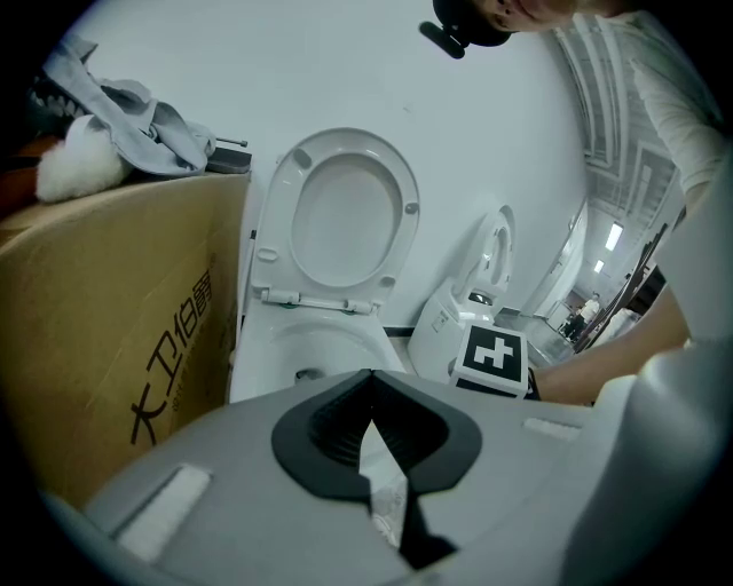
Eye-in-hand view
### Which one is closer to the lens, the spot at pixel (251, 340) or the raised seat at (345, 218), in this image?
The spot at pixel (251, 340).

